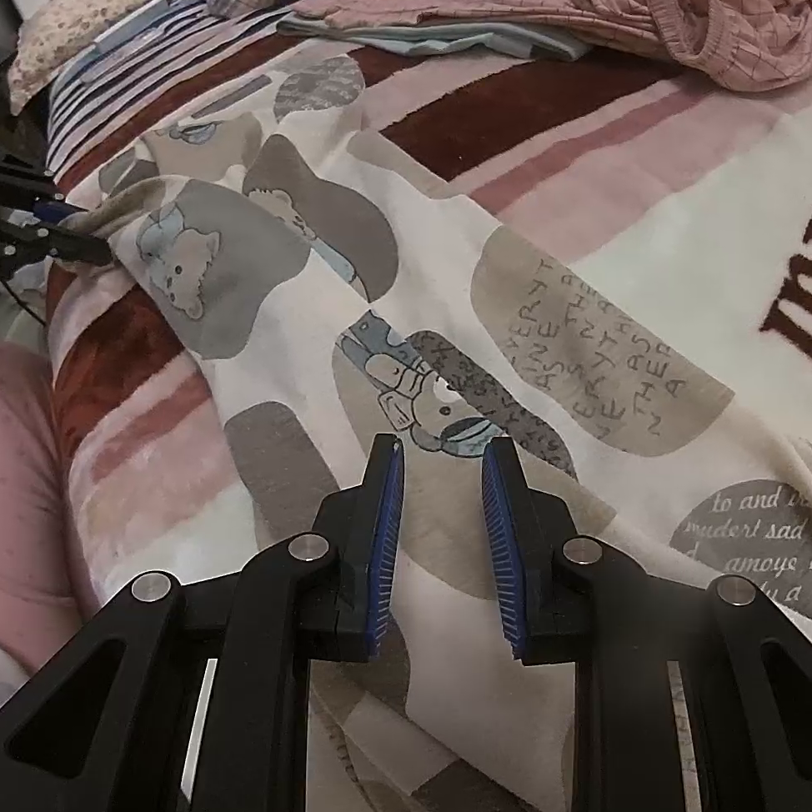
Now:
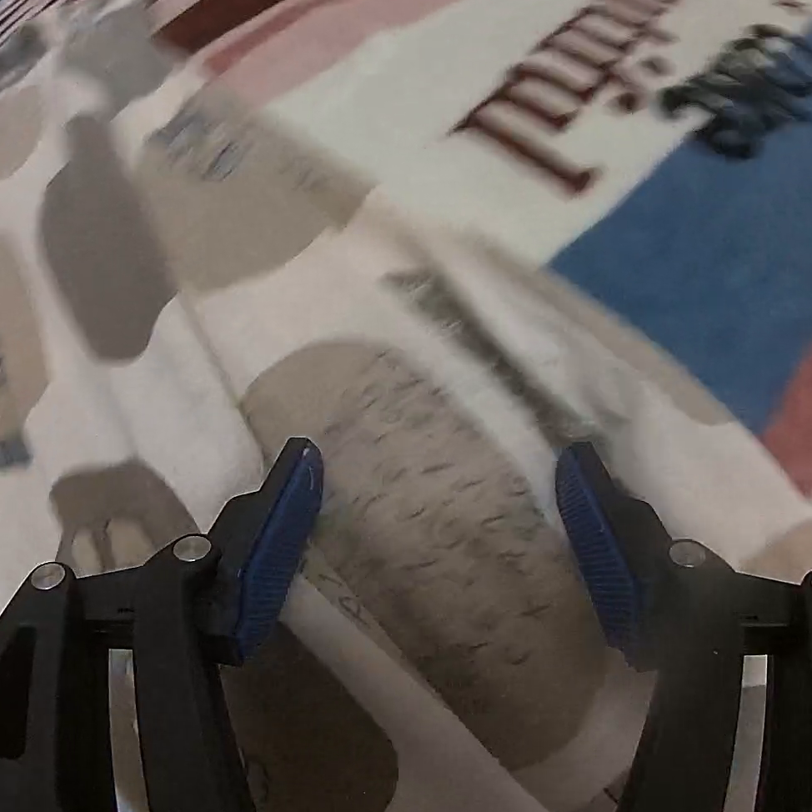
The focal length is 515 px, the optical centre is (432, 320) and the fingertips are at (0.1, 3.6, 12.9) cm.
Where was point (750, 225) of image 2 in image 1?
out of view
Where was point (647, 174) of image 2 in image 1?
out of view
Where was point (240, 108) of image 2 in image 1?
[545, 263]
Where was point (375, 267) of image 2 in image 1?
[741, 472]
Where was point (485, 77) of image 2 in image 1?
[774, 268]
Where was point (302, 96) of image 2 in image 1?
[608, 260]
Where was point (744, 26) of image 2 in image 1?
out of view
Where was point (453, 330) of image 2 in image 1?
[800, 528]
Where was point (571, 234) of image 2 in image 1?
out of view
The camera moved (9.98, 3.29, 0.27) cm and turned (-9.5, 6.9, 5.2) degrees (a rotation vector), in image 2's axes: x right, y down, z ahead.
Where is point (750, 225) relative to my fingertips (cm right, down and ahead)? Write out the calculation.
In image 1: out of view, so can't triangulate
Estimated depth ≈ 14.7 cm
Right of the camera ≈ 10.7 cm
Down from the camera ≈ -3.2 cm
Offset = (right, down, depth) − fingertips = (10.7, -3.2, 14.7) − (0.1, 3.6, 12.9) = (10.6, -6.8, 1.8) cm
Between the fingers? no
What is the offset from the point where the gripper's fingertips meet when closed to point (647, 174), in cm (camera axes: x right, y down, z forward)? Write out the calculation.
In image 1: out of view, so can't triangulate
Estimated depth ≈ 16.2 cm
Right of the camera ≈ 7.4 cm
Down from the camera ≈ -5.0 cm
Offset = (right, down, depth) − fingertips = (7.4, -5.0, 16.2) − (0.1, 3.6, 12.9) = (7.3, -8.6, 3.3) cm
Between the fingers? no
